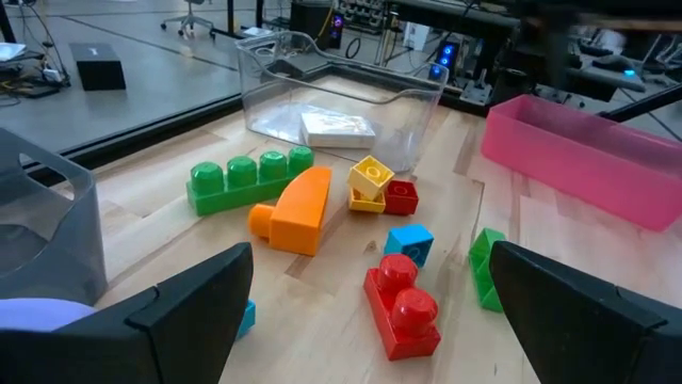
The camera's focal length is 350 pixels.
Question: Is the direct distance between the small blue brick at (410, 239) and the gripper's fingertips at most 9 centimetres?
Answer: no

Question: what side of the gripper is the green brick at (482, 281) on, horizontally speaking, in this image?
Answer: right

